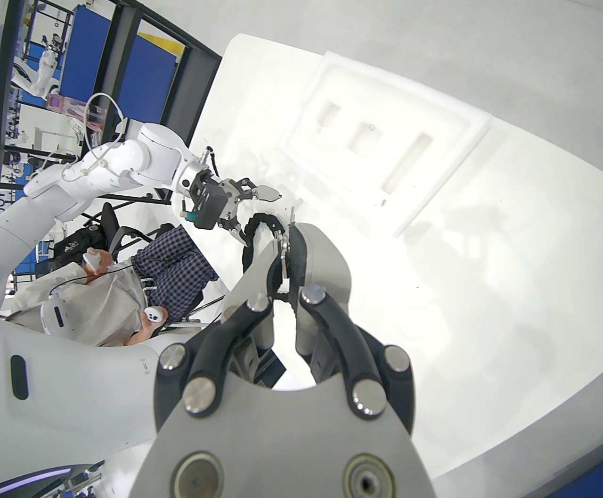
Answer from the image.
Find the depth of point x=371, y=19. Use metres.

Looks like 0.979 m.

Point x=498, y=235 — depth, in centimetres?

The depth is 29.8 cm.

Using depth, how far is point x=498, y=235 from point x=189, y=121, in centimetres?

129.8 cm

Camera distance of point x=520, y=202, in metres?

It's about 0.282 m away.

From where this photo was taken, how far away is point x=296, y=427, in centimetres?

About 5.2 cm.

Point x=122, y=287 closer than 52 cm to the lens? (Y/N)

N

